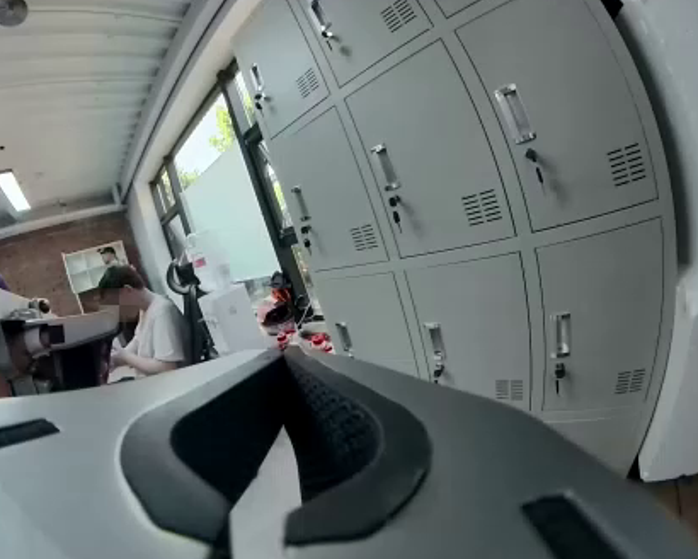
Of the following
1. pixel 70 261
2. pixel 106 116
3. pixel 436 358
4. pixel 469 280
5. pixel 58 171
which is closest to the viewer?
pixel 469 280

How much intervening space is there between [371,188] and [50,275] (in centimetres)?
502.2

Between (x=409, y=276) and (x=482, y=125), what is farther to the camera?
(x=409, y=276)

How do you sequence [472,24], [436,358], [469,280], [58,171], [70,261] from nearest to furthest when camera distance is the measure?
[472,24]
[469,280]
[436,358]
[58,171]
[70,261]

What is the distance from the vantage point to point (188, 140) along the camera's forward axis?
2248mm

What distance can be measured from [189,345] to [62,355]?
104.7 cm

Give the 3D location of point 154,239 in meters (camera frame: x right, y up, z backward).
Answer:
(-2.950, 0.502, -3.178)

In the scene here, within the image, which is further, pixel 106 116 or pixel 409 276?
pixel 106 116

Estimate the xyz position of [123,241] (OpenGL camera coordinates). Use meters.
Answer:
(-3.861, 0.493, -3.350)

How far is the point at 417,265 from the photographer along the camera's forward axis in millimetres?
626

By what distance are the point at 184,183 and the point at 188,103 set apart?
1.168 meters

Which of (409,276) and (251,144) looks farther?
(251,144)

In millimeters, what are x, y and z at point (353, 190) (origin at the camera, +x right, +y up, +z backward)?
(16, 225, -633)

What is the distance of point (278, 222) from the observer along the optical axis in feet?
6.122

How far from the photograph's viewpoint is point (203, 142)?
211.5cm

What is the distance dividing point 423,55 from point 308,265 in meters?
0.647

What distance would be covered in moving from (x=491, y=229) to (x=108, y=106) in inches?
122.44

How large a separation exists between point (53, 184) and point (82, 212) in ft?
2.728

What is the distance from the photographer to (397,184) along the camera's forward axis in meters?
0.569

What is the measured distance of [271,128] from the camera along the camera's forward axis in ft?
2.232

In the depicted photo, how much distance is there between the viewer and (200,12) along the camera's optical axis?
0.912 m

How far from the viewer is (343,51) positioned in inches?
18.79

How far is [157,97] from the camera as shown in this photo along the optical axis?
1.528m
